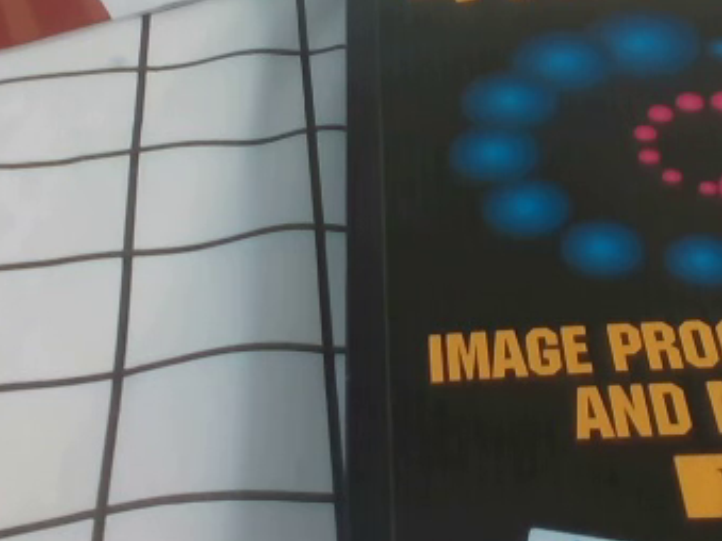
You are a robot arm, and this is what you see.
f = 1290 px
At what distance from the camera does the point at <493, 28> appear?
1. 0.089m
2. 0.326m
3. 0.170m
2
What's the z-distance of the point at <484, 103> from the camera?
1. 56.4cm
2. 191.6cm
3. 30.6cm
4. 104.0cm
3
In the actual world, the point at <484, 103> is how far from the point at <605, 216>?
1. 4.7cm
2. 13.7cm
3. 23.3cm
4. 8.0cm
1
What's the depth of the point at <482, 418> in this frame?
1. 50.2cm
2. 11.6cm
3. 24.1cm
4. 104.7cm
3
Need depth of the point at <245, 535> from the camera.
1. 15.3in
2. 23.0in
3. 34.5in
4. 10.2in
4
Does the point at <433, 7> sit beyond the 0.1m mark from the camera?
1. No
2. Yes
2
